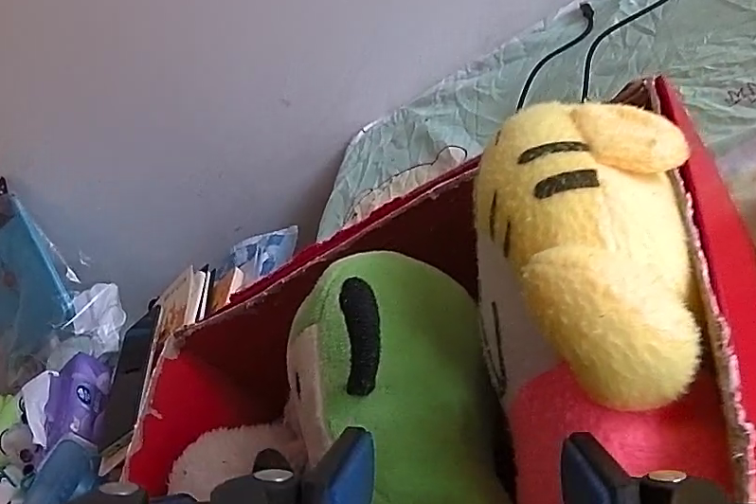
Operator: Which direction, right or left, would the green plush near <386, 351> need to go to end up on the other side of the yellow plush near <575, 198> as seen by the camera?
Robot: right
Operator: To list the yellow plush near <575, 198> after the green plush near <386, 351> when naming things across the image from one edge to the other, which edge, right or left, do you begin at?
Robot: left
